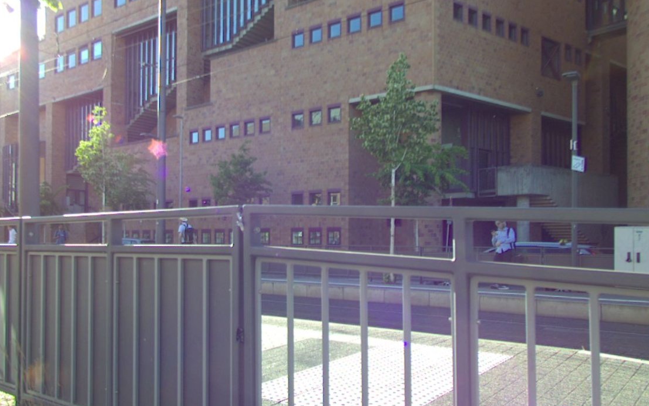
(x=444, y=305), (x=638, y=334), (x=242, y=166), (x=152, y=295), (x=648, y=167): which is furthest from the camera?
(x=242, y=166)

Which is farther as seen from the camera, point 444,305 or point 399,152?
point 399,152

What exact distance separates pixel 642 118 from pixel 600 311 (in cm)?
2044

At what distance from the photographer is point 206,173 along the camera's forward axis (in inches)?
1446

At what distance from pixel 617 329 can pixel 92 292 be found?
12032mm

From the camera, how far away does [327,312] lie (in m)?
11.1

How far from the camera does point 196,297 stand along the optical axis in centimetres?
1376

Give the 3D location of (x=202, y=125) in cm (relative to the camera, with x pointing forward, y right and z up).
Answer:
(3721, -790, 485)

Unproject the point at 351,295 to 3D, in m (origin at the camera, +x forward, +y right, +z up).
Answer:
(13.01, 0.56, -1.99)

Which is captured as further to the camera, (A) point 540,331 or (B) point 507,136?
(B) point 507,136

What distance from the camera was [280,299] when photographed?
45.0 feet

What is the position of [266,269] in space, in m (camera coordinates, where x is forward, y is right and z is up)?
(17.94, -1.80, -2.00)

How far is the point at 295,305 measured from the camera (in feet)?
40.9

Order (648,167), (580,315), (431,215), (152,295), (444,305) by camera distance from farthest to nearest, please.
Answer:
(648,167) → (431,215) → (152,295) → (444,305) → (580,315)

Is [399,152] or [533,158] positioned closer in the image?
[399,152]

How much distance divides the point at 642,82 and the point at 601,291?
16157mm

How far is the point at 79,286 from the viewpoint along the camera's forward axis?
16.6 m

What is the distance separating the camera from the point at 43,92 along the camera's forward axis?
312 cm

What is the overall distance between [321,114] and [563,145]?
16898 mm

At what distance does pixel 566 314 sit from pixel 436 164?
15.4m

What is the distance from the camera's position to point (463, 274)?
48.6 feet

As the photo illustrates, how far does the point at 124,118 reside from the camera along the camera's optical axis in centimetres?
4388

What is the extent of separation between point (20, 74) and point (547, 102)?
36009mm
